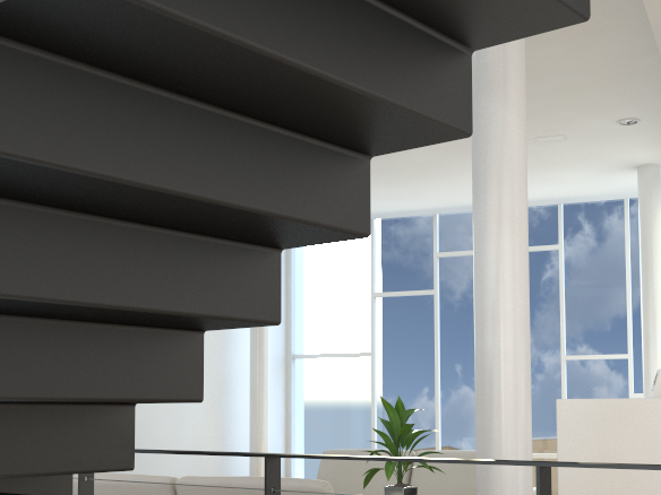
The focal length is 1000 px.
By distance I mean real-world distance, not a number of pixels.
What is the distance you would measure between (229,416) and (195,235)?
18.6 ft

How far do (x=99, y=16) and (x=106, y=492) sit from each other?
285 cm

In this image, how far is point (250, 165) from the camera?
5.93 feet

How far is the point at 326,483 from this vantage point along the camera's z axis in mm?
3516

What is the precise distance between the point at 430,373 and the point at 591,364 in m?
1.28

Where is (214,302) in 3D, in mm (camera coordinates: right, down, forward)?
(-236, 112, 2042)

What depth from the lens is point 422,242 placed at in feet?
26.9

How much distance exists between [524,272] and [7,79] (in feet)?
5.18

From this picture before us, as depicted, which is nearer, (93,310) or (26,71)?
(26,71)

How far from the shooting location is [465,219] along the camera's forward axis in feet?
26.5

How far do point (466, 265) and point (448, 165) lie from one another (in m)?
1.63

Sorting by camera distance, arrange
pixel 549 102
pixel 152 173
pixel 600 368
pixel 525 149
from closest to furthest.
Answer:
1. pixel 152 173
2. pixel 525 149
3. pixel 549 102
4. pixel 600 368

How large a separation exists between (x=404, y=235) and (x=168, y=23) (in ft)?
22.8

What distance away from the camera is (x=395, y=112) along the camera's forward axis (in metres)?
1.78

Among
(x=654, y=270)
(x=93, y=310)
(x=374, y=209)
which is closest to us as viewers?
(x=93, y=310)

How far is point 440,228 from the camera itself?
26.8 feet

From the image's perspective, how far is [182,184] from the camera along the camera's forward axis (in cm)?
168

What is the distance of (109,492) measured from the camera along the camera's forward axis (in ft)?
12.7

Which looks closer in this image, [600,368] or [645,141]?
[645,141]

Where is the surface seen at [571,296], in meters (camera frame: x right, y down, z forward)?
(1.85, 0.38, 7.66)

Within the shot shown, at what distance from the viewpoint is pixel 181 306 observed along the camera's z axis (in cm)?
197

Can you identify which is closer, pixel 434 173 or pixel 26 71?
pixel 26 71

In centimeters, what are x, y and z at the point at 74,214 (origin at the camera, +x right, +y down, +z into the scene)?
(-45, -6, 180)
